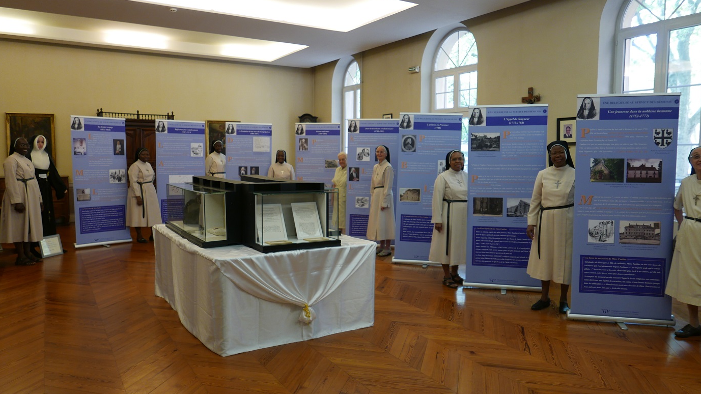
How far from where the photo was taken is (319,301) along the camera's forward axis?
3949mm

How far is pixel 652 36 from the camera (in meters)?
6.01

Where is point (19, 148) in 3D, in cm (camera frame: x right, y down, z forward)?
(-456, -67, 656)

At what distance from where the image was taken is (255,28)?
8.90 m

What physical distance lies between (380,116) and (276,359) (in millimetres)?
7670

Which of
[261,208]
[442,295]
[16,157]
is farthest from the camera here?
[16,157]

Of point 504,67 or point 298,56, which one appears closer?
point 504,67

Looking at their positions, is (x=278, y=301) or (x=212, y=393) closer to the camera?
(x=212, y=393)

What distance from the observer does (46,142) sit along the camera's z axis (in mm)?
7556

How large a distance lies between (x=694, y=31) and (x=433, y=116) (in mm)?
3258

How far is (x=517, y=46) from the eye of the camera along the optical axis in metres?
7.43

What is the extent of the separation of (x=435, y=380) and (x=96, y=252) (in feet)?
21.2

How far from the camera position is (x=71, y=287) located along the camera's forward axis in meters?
5.58

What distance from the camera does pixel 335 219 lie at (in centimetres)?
403

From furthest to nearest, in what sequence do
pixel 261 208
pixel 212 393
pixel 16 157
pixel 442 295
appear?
pixel 16 157 > pixel 442 295 > pixel 261 208 > pixel 212 393

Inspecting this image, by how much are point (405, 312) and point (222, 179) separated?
2.22 m

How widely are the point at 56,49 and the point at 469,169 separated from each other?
374 inches

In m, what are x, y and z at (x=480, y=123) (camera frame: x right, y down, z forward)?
(1.52, -0.86, 5.44)

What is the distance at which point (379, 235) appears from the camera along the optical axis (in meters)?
7.42

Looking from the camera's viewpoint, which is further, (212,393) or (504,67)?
(504,67)

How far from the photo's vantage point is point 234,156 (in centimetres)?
947

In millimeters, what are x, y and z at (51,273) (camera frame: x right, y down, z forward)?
(-3927, 1006, 6236)

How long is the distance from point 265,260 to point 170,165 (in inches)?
231
